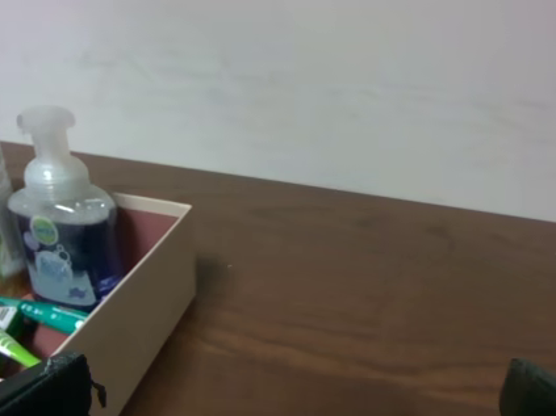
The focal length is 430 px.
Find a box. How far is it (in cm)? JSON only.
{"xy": [124, 333], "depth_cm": 26.0}
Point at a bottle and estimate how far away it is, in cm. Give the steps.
Location: (62, 209)
Opposite edges: (16, 222), (109, 195)
Apparent size = √((109 - 16)² + (222 - 195)²) = 97 px
True size ≈ 6.7 cm
Distance from the camera = focal length · true size / apparent size = 430 · 6.7 / 97 = 29.7 cm
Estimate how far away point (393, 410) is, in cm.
29.8
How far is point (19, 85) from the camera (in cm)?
63.4
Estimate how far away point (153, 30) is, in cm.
55.3
